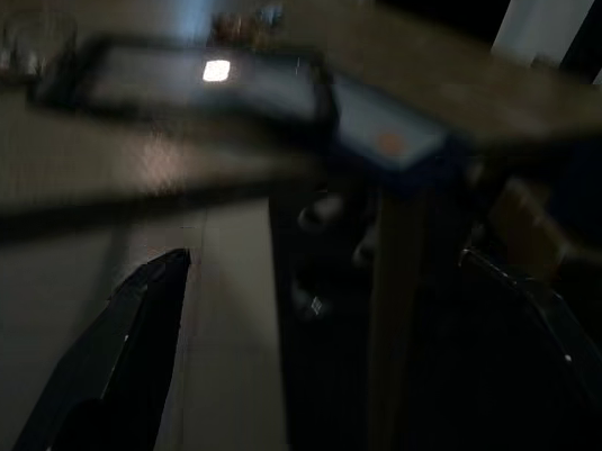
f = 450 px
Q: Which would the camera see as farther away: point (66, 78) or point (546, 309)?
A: point (66, 78)
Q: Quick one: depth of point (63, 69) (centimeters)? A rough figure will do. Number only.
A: 20
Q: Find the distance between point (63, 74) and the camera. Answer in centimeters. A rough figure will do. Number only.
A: 19
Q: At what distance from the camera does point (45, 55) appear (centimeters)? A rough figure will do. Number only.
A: 21
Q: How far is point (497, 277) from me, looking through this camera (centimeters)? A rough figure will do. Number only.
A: 9
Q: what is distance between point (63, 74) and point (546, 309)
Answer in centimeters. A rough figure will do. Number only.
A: 21
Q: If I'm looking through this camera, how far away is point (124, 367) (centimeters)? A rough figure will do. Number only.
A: 7
